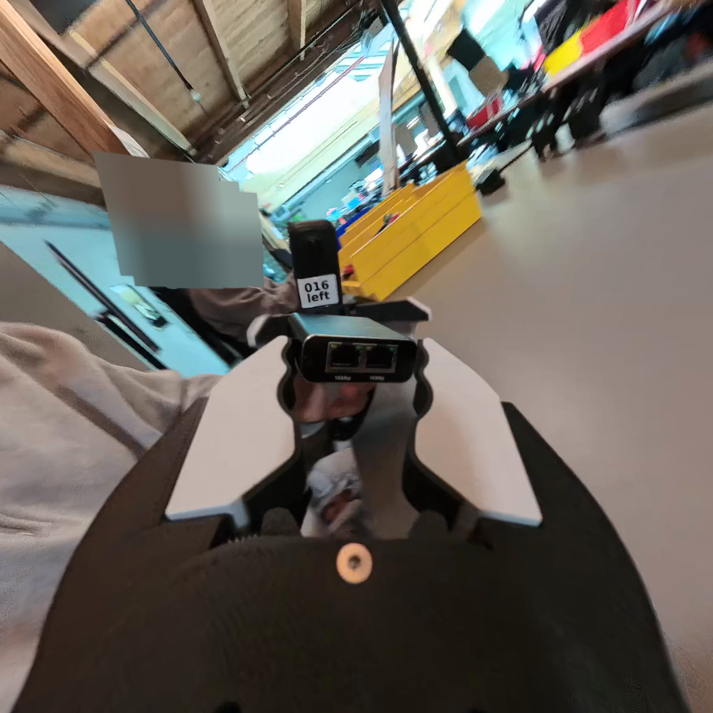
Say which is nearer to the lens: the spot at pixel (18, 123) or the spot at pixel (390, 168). the spot at pixel (390, 168)
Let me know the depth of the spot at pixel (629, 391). 171 millimetres
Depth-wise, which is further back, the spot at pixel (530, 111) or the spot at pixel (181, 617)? the spot at pixel (530, 111)
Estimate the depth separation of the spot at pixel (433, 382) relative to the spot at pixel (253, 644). 58 millimetres
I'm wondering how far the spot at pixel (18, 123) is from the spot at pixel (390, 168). 4183 millimetres
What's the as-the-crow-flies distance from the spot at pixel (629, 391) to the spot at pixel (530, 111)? 2702 millimetres
